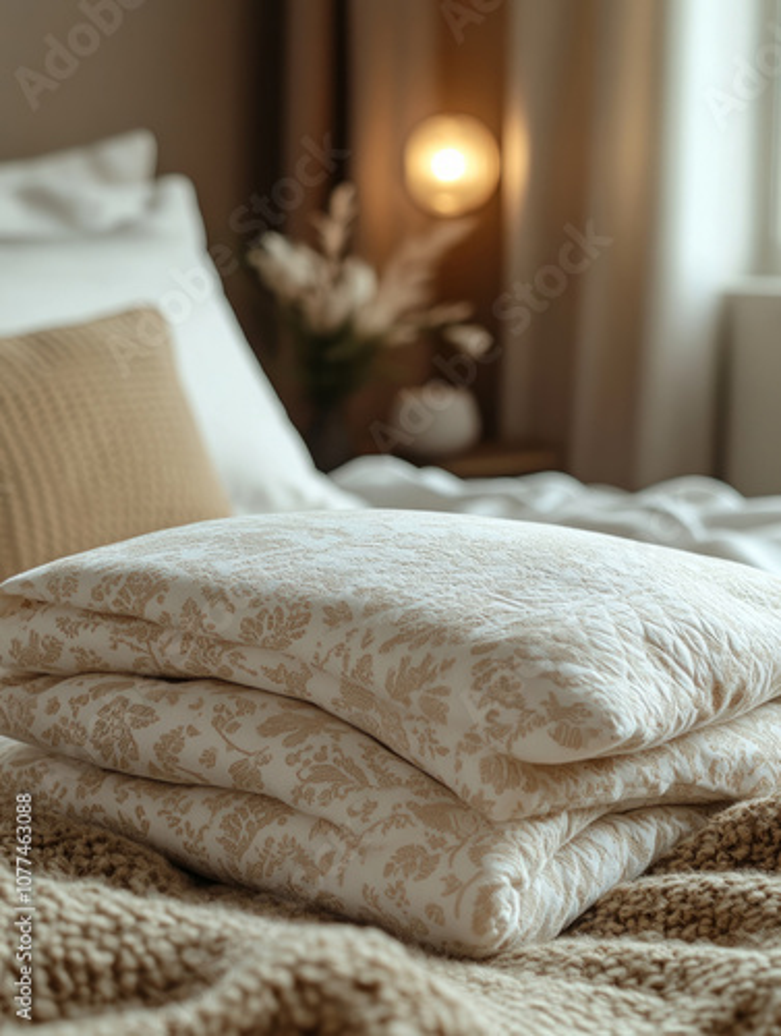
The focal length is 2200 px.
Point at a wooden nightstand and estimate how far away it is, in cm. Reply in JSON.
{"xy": [502, 461], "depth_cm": 331.5}
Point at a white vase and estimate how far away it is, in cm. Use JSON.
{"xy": [436, 419], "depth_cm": 331.1}
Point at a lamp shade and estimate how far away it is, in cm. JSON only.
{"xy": [450, 164], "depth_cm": 345.8}
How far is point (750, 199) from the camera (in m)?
3.341
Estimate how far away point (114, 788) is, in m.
1.897
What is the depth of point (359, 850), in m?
1.796
